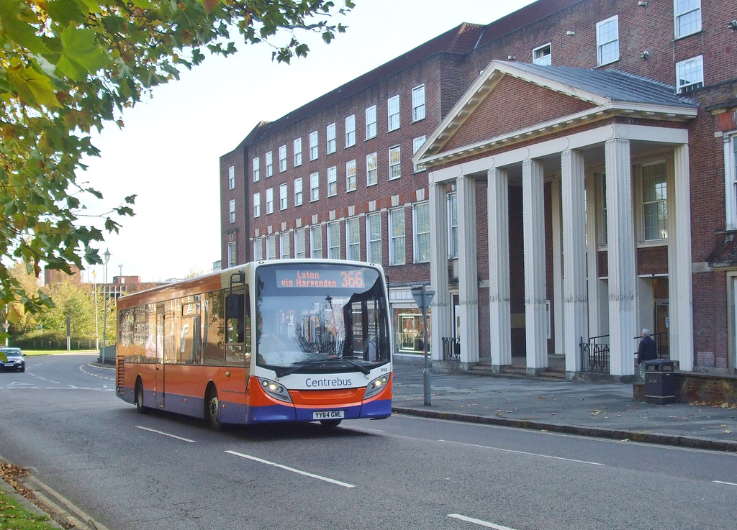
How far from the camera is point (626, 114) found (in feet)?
82.2

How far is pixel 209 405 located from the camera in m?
16.0

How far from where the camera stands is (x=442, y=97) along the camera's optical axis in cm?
3850

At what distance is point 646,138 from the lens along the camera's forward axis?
25328 millimetres

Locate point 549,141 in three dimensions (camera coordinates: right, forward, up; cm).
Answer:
(578, 2775, 395)

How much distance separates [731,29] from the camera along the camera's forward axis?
2552 cm

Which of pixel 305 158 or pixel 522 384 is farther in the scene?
pixel 305 158

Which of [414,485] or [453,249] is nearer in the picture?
[414,485]

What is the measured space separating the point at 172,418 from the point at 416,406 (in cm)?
572

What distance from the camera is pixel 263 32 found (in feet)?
32.5

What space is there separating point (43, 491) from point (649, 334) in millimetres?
18460

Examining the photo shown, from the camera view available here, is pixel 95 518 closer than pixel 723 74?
Yes

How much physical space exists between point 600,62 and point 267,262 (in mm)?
20694

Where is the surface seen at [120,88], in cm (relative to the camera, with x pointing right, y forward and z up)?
(-173, 605, 123)

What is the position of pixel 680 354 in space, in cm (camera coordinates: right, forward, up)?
(919, 2561, -263)

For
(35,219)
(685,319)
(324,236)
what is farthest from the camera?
(324,236)

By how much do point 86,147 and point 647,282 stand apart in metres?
25.2

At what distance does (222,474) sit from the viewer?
10812 mm

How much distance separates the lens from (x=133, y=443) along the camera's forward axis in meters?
14.8

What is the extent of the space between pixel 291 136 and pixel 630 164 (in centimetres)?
2863

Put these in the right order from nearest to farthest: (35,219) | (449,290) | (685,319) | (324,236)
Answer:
(35,219) < (685,319) < (449,290) < (324,236)

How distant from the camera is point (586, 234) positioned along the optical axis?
31469mm

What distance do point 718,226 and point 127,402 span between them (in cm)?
1731
